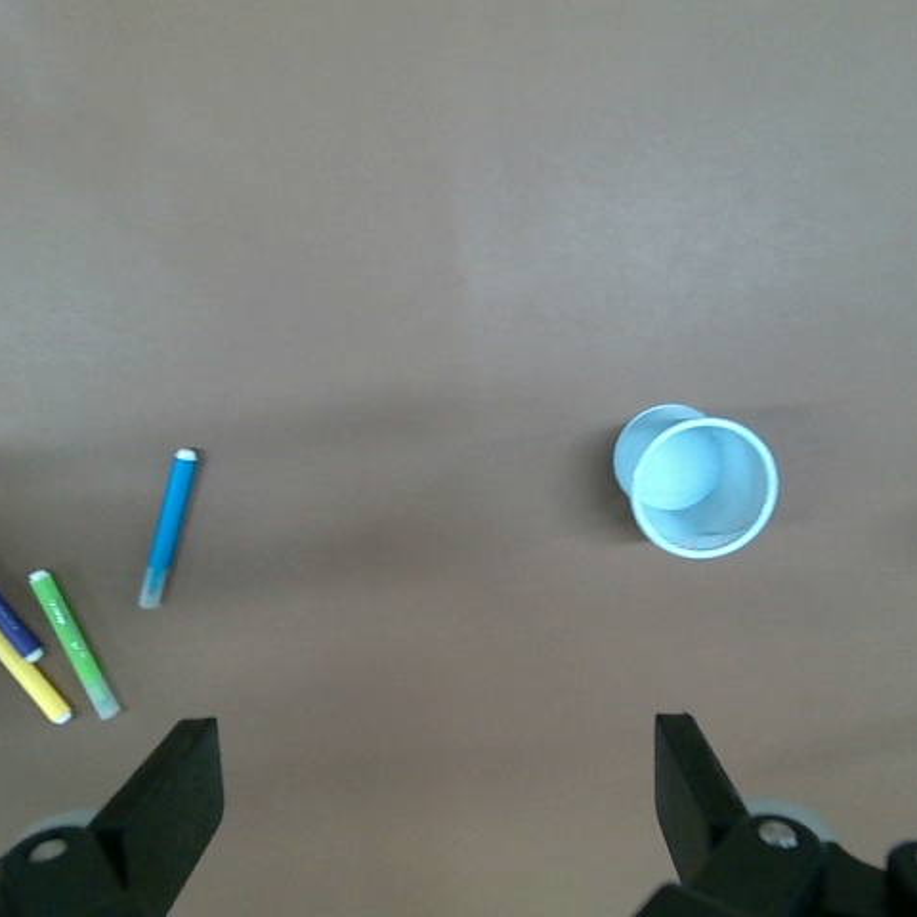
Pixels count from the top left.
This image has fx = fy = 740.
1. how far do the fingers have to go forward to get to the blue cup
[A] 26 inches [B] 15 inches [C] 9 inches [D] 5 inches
[B]
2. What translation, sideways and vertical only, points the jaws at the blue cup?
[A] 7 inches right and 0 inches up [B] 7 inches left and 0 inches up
[A]
